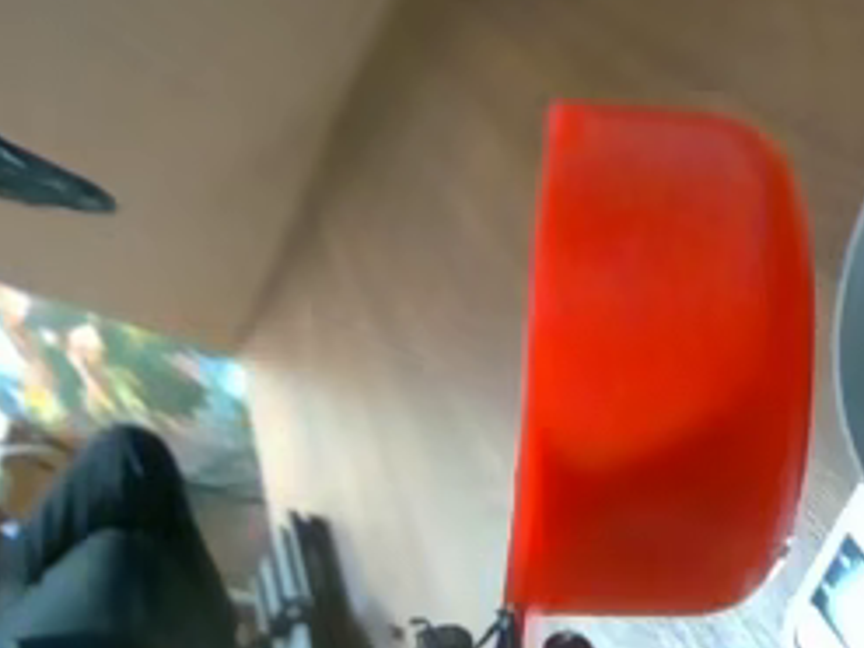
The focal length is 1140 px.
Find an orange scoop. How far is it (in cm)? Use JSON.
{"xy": [669, 295], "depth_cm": 10.0}
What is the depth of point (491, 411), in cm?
56.8
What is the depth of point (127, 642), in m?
0.510
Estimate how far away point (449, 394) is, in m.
0.618
